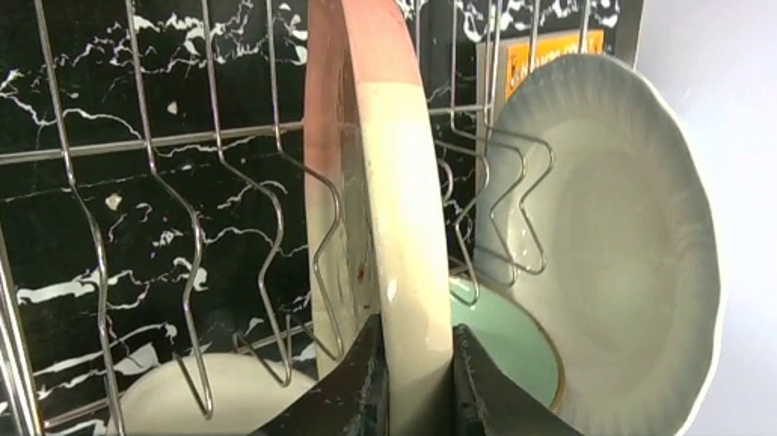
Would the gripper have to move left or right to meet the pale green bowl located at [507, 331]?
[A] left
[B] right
B
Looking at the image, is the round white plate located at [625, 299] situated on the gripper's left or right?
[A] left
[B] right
B
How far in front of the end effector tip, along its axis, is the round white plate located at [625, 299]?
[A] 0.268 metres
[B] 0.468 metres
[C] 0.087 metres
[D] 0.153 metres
C
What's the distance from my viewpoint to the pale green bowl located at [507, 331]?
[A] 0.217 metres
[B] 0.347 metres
B
